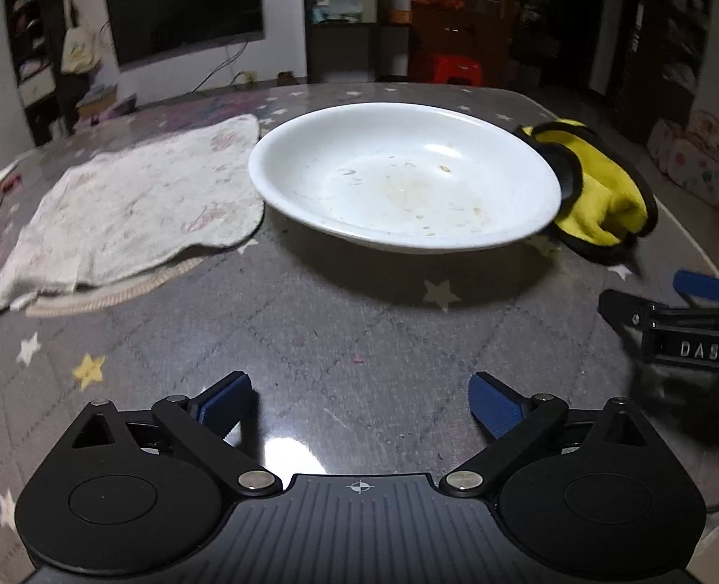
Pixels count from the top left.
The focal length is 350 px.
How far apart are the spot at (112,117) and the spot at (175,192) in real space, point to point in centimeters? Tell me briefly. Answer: I'd say 215.0 centimetres.
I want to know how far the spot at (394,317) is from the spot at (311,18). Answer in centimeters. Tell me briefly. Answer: roughly 190.4 centimetres
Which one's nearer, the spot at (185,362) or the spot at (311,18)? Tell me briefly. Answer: The closer one is the spot at (185,362).
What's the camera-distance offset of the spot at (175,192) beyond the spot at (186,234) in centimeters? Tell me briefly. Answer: by 4.5 centimetres
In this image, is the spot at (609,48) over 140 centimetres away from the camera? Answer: yep
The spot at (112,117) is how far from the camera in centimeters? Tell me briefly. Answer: 159.9 centimetres, roughly.
